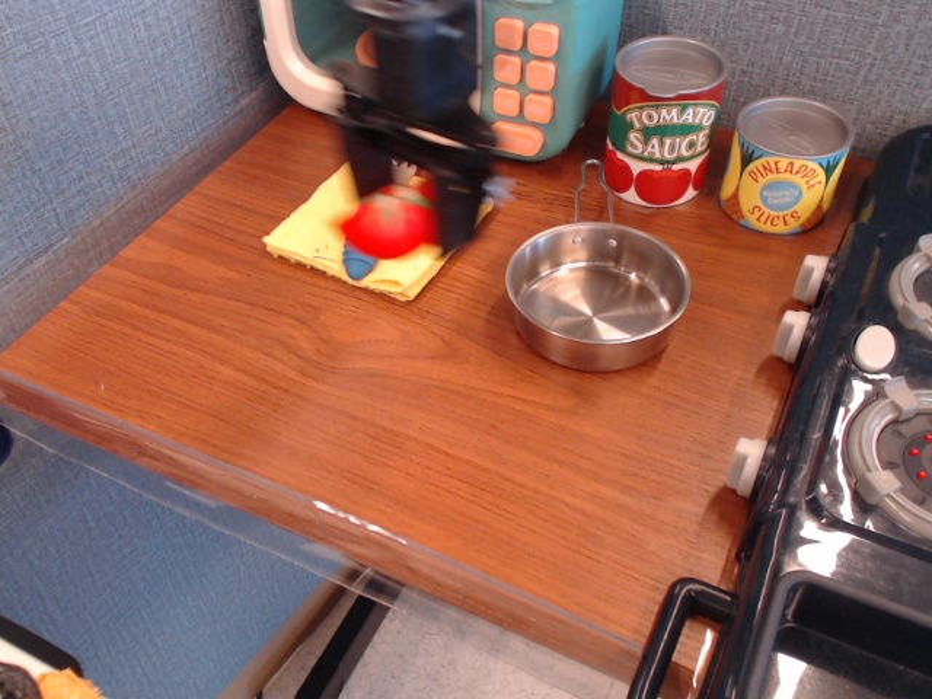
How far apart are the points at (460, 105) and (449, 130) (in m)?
0.023
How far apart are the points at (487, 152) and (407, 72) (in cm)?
4.6
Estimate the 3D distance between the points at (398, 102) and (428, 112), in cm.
1.4
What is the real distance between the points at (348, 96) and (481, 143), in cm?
9.0
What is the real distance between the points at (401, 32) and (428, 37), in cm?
1.1
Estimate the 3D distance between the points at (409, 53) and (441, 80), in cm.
2.1
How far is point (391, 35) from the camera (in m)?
0.355
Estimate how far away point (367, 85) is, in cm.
39.4
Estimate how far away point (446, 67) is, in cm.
36.6
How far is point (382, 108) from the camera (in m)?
0.380
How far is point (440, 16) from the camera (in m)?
0.342
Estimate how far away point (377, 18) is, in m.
0.342
